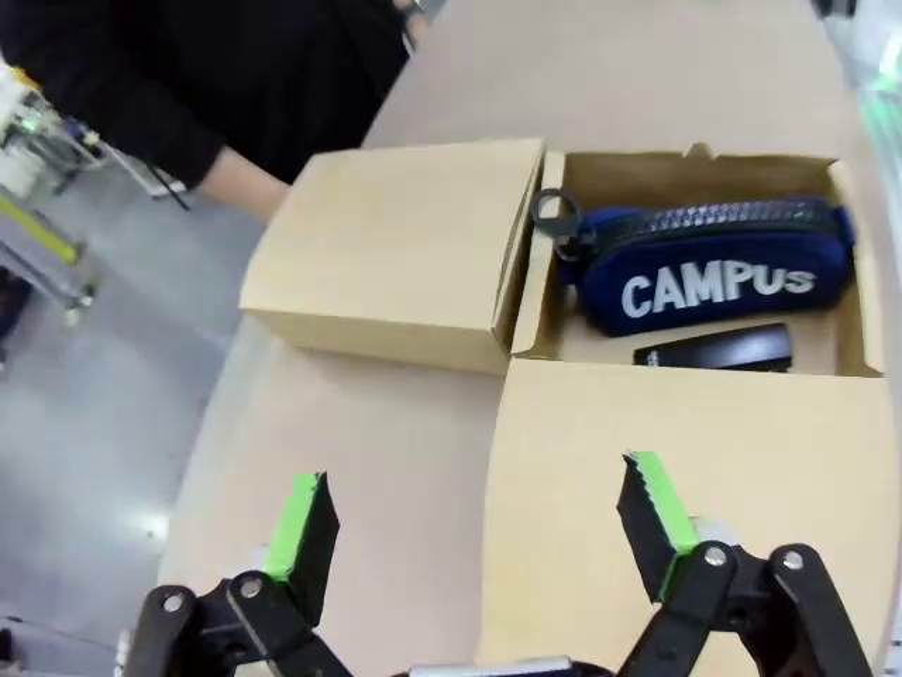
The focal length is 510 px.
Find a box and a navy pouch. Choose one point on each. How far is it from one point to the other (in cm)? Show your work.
Box: pixel (389, 257), depth ≈ 39.1 cm
Navy pouch: pixel (646, 268), depth ≈ 33.5 cm
Offset in the image plane ≈ 18.3 cm
Depth offset = 39.1 - 33.5 = 5.6 cm
Total distance = √(offset in the image plane² + depth offset²) = √(18.3² + 5.6²) = 19.1 cm
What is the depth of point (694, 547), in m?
0.090
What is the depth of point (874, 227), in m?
0.344
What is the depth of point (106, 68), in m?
0.392
